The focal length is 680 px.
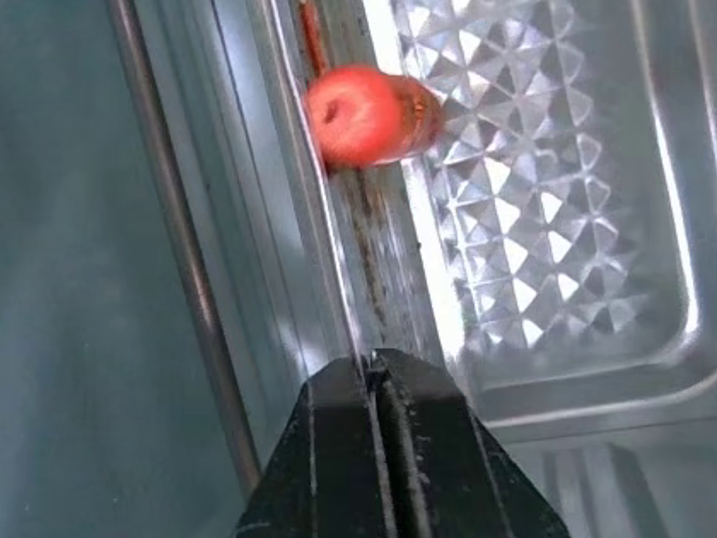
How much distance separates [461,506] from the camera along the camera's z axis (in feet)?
0.206

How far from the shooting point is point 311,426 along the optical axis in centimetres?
7.1

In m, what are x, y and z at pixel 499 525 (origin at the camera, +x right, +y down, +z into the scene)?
(0.013, 0.023, 0.061)

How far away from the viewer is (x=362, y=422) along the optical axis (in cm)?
7.2

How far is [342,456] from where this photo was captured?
0.220 ft

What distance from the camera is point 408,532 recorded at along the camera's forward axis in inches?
2.44

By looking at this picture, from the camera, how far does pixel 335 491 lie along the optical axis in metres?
0.063

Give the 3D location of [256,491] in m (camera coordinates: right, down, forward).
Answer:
(-0.010, 0.022, 0.063)

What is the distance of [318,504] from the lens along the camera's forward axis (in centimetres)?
6.2

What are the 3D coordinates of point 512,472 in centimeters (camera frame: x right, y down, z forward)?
(1.6, 2.1, 6.9)

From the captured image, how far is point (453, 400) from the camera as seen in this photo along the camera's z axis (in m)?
0.076

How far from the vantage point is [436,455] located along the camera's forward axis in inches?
2.64
